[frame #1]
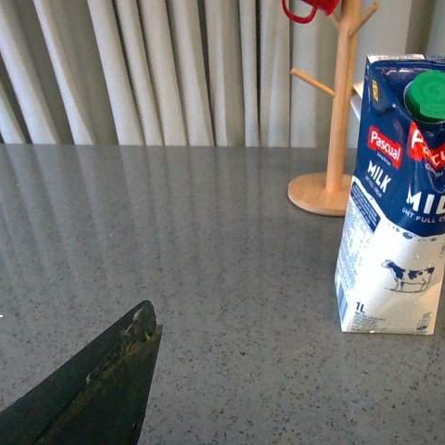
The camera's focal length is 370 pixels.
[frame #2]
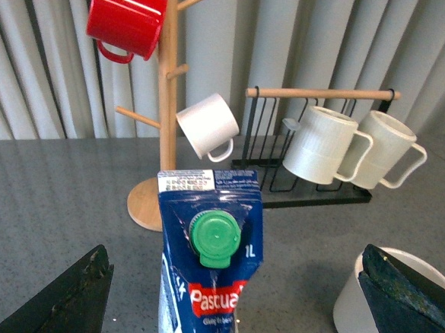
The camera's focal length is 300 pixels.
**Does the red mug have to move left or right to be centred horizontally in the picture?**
right

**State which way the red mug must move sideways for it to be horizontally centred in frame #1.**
left

